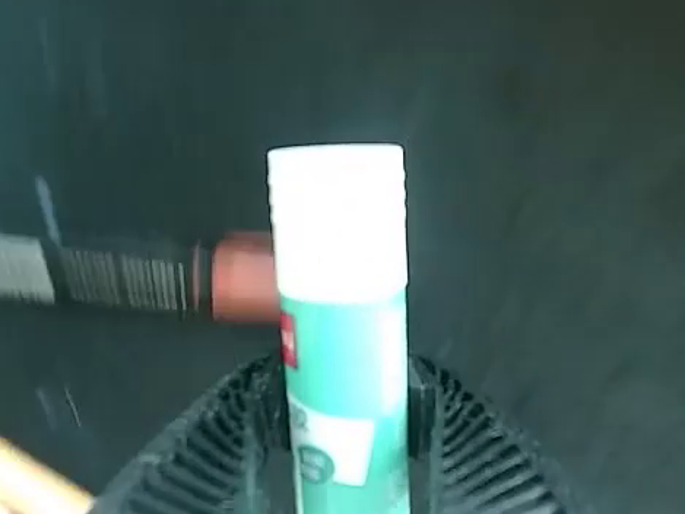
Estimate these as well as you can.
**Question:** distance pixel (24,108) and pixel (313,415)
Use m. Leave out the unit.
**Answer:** 0.168

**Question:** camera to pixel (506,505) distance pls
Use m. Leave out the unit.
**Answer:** 0.090

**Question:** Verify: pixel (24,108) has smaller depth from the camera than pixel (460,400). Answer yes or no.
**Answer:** no

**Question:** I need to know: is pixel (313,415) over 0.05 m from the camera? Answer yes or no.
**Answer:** yes

